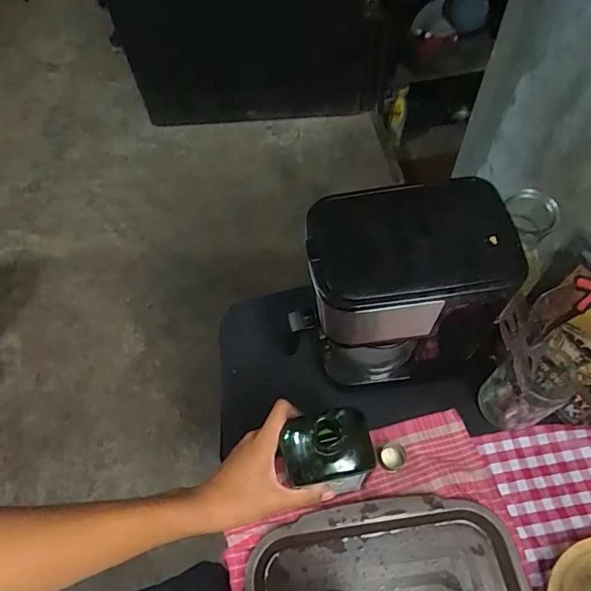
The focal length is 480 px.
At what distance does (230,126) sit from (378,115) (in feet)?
2.286

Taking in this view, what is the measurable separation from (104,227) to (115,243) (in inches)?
3.44

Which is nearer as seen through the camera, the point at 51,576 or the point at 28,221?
the point at 51,576

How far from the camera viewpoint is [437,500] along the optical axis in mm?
567

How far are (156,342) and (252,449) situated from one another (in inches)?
44.60

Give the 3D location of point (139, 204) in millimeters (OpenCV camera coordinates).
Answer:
(-603, -350, 1842)

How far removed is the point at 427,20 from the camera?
234.7 centimetres

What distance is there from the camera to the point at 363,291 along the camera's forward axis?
1.458ft

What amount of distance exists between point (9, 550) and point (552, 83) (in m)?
0.778

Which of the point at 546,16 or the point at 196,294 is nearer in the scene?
the point at 546,16

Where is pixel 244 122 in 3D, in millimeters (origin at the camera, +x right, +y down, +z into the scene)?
(-227, -770, 2126)

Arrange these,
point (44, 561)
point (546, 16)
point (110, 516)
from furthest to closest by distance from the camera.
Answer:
1. point (546, 16)
2. point (110, 516)
3. point (44, 561)

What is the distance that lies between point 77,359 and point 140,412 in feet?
0.962

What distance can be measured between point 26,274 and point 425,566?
160.4cm

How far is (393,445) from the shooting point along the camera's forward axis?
2.000ft

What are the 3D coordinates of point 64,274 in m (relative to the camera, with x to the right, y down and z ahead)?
(-0.802, -0.071, 1.657)

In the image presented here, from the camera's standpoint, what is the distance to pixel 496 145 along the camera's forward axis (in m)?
0.815

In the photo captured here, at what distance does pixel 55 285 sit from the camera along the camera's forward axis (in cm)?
163.7

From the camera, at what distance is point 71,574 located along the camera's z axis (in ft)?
1.154

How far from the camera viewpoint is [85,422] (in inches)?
54.80

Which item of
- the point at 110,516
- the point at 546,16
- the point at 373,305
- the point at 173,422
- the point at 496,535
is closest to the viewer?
the point at 110,516

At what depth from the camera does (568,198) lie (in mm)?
646

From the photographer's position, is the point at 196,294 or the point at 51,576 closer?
the point at 51,576
